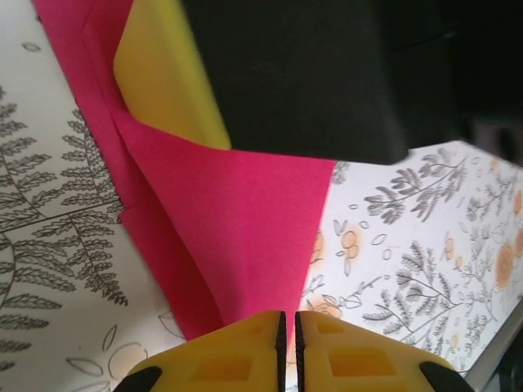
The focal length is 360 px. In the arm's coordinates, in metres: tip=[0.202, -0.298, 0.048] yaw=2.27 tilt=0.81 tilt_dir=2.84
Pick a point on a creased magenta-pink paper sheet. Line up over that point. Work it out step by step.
Creased magenta-pink paper sheet: at (222, 222)
Going straight down, the gripper lands at: (228, 298)
Gap right in the image ≈ -0.004 m
Gap up in the image ≈ 0.025 m
Image right, in the arm's axes = (cos(yaw), sin(yaw)) = (cos(2.27), sin(2.27)) = (-0.644, 0.765)
Image up, in the arm's axes = (-sin(yaw), cos(yaw)) = (-0.765, -0.644)
Move = gap right * image right + gap up * image up = -0.004 * (-0.644, 0.765) + 0.025 * (-0.765, -0.644) = (-0.017, -0.019) m
New position = tip + move = (0.202, -0.298) + (-0.017, -0.019) = (0.185, -0.317) m
Length of the move = sqrt((-0.017)^2 + (-0.019)^2) = 0.025 m
Lined up before moving (within 0.02 m)? 0.025 >= 0.02, so no
